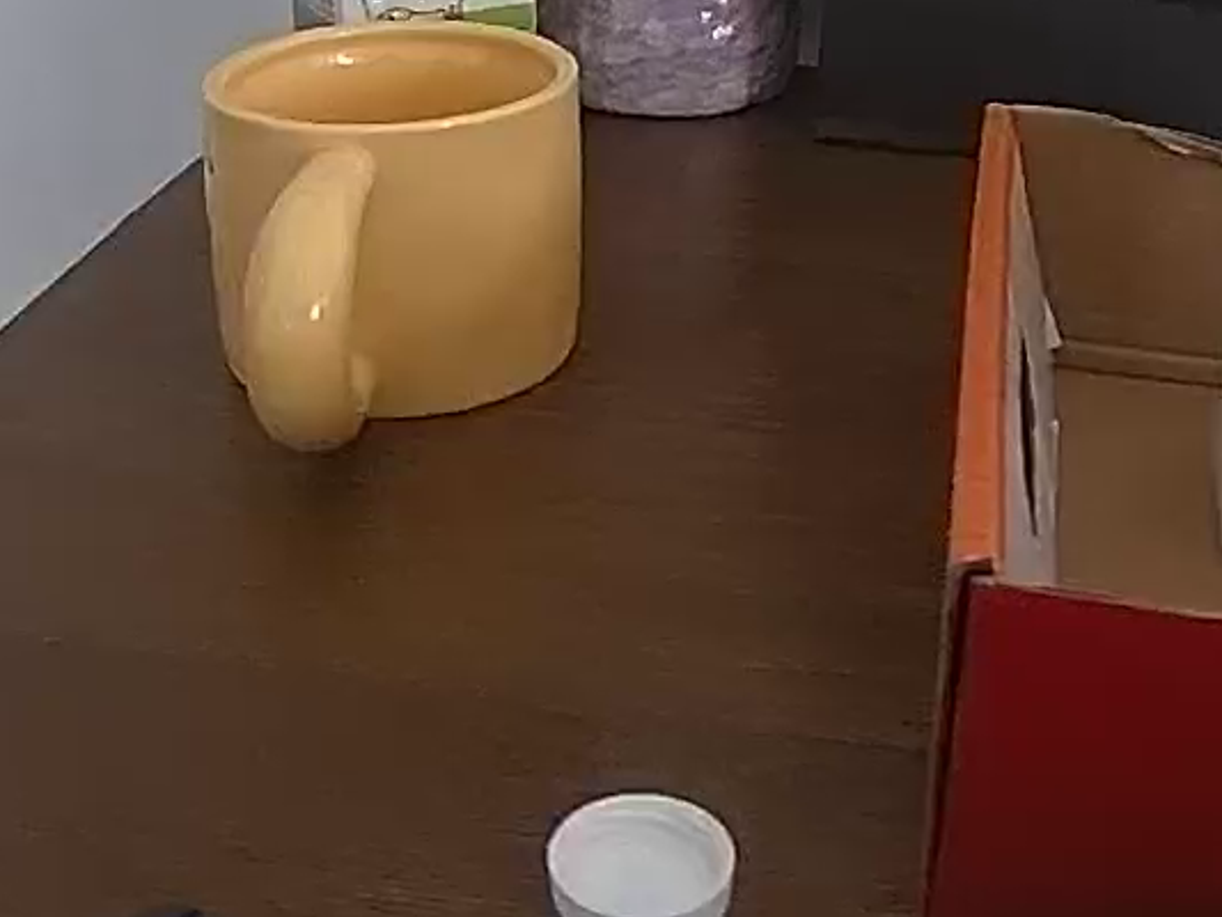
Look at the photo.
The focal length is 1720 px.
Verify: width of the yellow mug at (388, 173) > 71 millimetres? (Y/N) Y.
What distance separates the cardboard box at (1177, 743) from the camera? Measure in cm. 24.0 centimetres.
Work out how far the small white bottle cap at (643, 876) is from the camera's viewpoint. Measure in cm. 27.1 centimetres.
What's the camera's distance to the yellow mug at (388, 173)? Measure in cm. 38.1 centimetres.
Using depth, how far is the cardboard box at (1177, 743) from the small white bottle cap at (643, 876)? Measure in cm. 8.9 centimetres.
